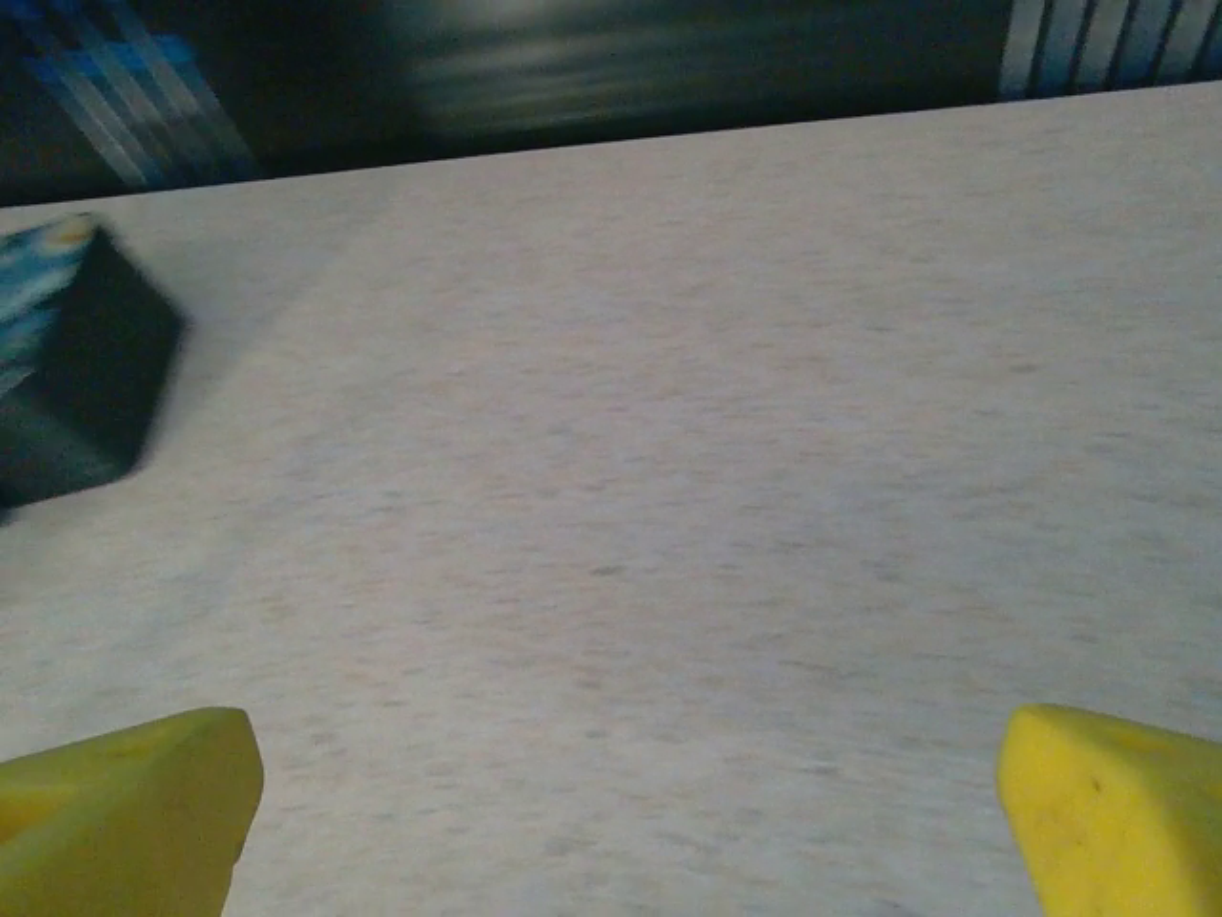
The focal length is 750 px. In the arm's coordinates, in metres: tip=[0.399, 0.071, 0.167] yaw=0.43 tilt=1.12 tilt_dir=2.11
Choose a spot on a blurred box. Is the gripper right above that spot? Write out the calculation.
Blurred box: at (67, 373)
Going straight down, the gripper lands at: (739, 902)
Gap right in the picture ≈ -0.284 m
Gap up in the picture ≈ 0.215 m
Picture right, in the arm's axes = (cos(yaw), sin(yaw)) = (cos(0.43), sin(0.43)) = (0.909, 0.417)
Picture up, in the arm's axes = (-sin(yaw), cos(yaw)) = (-0.417, 0.909)
Move = gap right × picture right + gap up × picture up = -0.284 × (0.909, 0.417) + 0.215 × (-0.417, 0.909) = (-0.348, 0.077) m
New position = tip + move = (0.399, 0.071) + (-0.348, 0.077) = (0.051, 0.148) m
Length of the move = √((-0.348)² + 0.077²) = 0.356 m
Lined up (within 0.02 m)? 0.356 ≥ 0.02, so no
